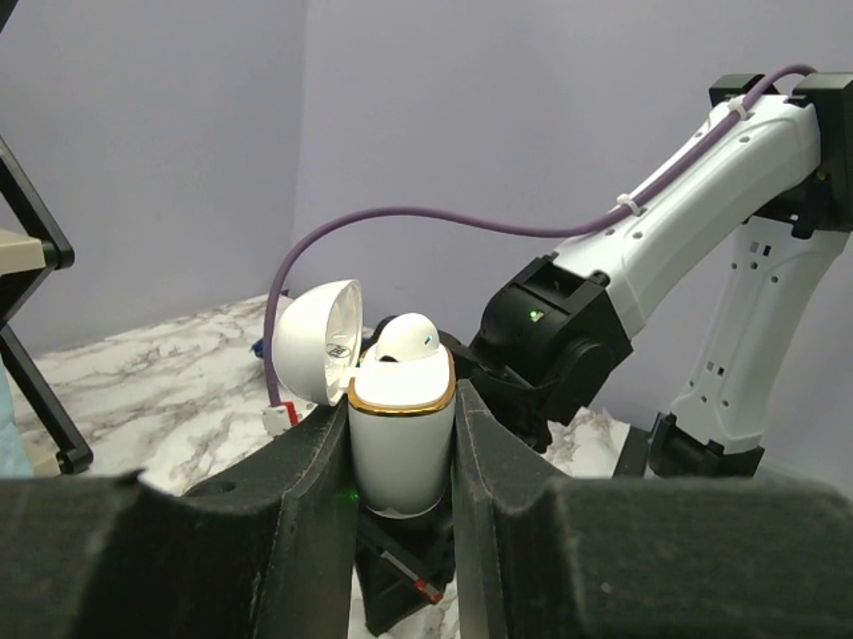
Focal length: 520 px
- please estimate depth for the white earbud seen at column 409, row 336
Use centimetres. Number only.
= 12.8
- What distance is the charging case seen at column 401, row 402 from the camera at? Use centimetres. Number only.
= 10.5
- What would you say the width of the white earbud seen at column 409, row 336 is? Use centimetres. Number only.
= 1.5
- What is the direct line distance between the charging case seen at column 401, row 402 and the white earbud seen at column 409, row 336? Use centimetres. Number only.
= 2.6
